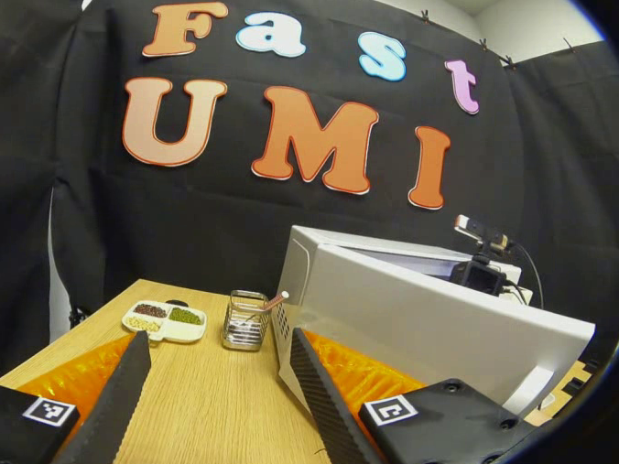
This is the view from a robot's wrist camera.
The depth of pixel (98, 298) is 0.780 m.
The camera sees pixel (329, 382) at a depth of 0.108 m.
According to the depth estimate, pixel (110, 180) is 0.692 m from the camera.
